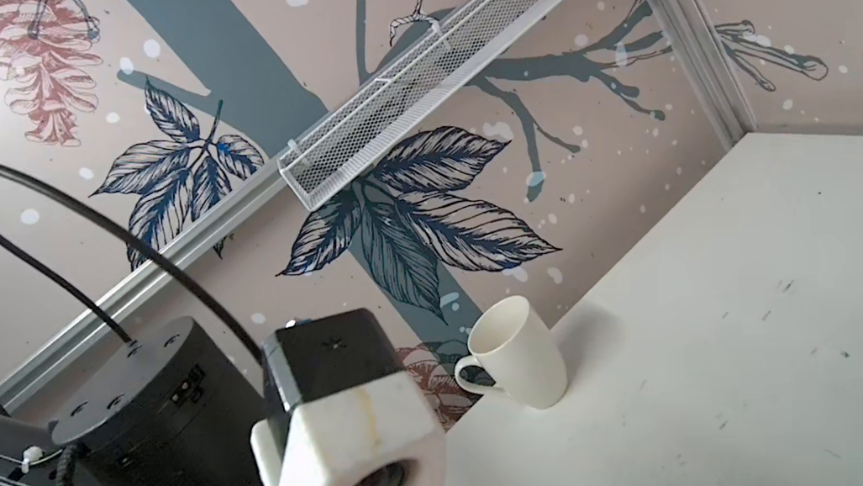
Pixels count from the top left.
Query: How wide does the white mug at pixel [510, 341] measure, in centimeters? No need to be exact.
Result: ~11 cm
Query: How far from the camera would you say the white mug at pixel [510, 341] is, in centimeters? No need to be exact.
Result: ~59 cm
